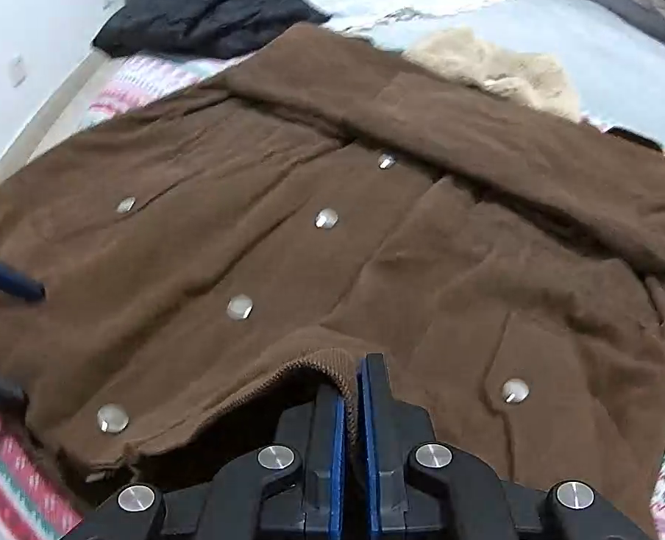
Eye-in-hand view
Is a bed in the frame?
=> Yep
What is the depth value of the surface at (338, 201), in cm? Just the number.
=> 38.0
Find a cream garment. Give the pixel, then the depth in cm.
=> (495, 65), 60.4 centimeters
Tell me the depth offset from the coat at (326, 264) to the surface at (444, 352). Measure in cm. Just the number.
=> -5.1
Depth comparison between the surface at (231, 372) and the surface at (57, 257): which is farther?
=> surface at (57, 257)
